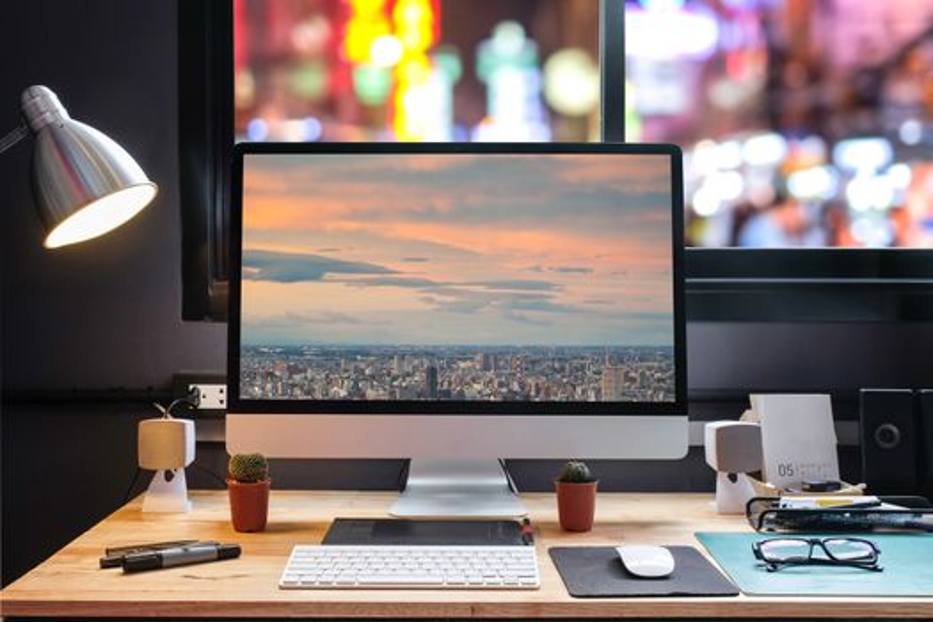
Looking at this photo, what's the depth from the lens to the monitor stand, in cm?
around 199 centimetres

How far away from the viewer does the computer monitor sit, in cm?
around 196 centimetres

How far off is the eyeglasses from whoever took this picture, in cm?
around 178 centimetres

